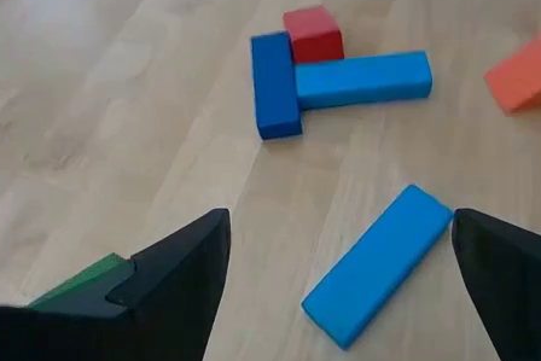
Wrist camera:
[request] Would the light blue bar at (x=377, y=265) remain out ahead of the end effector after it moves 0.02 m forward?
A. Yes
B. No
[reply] A
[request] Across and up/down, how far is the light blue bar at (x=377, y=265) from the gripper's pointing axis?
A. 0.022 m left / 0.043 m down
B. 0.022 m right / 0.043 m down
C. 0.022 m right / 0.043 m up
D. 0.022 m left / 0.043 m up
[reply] B
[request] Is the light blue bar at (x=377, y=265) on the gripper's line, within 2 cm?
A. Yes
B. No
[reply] B
